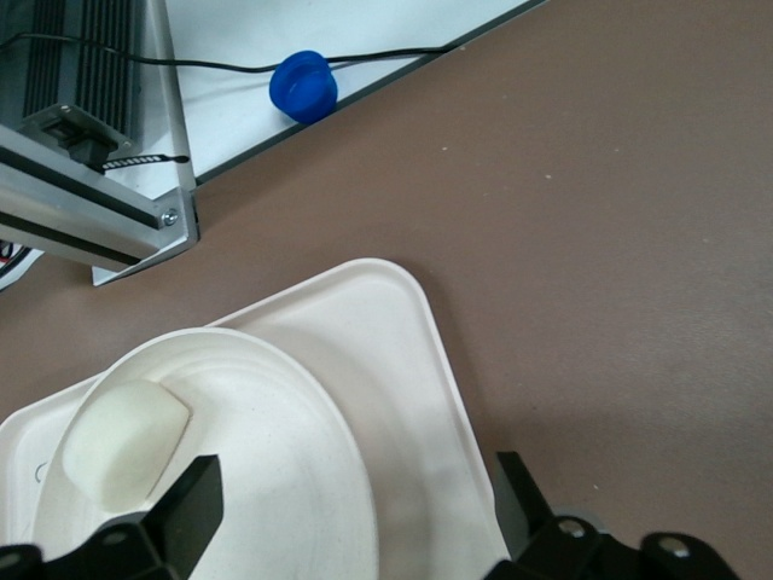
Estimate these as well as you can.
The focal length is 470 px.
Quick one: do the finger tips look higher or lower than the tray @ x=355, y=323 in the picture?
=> Lower
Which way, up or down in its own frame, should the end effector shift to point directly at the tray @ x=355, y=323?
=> Up
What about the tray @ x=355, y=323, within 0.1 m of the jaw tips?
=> Yes
